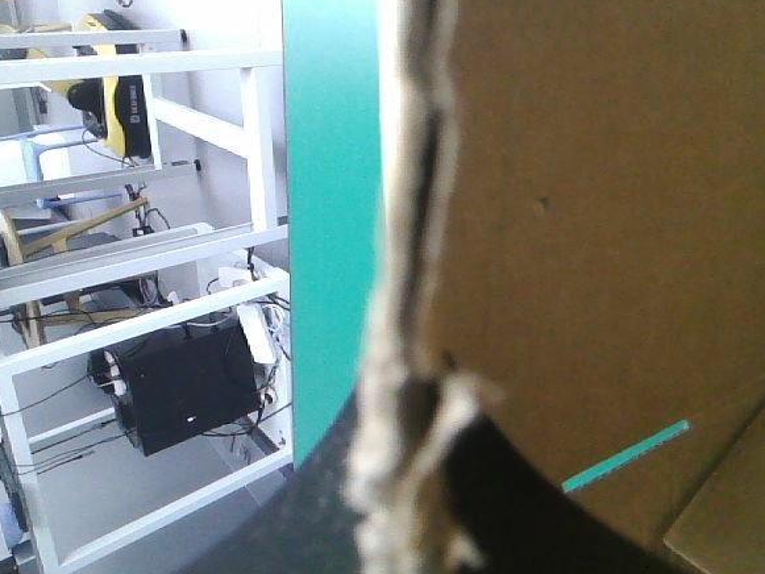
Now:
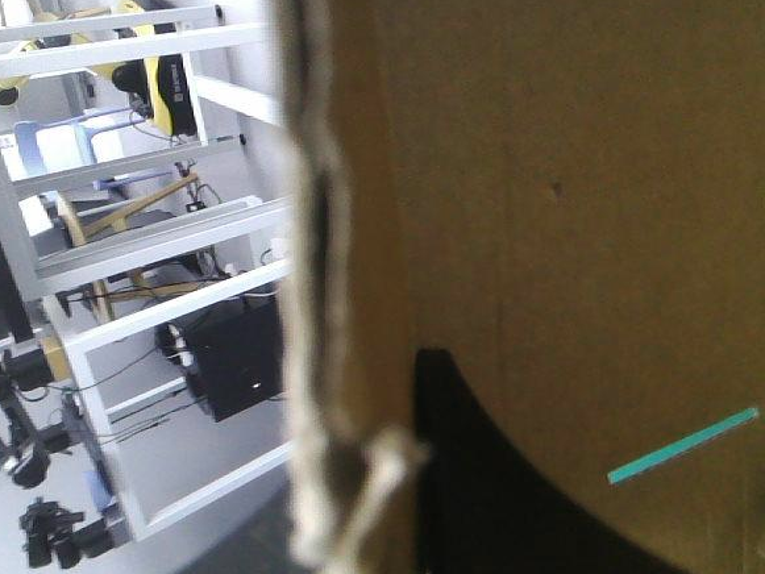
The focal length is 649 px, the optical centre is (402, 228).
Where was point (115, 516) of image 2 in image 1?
[26, 554]
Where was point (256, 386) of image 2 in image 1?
[190, 419]
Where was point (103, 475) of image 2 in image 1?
[17, 509]
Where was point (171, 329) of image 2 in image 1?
[106, 356]
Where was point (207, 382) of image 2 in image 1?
[139, 413]
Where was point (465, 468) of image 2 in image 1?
on the gripper
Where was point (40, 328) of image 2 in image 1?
out of view
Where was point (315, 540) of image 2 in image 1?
on the gripper
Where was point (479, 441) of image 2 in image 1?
on the gripper
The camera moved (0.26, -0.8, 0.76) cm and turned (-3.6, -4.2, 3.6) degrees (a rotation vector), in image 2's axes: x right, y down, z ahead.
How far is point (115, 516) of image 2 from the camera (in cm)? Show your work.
Match in image 1: (26, 554)
Lens distortion: small
Without the rotation = (26, 554) rotated by (3.6, 4.2, -3.6) degrees = (115, 513)
Parallax in y = 513 - 516 = -3 px, too small to triangulate
Estimated depth ≈ 204.8 cm
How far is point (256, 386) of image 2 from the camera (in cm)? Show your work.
Match in image 1: (190, 419)
Lens distortion: small
Without the rotation = (190, 419) rotated by (3.6, 4.2, -3.6) degrees = (255, 383)
Parallax in y = 383 - 386 = -3 px, too small to triangulate
Estimated depth ≈ 240.2 cm
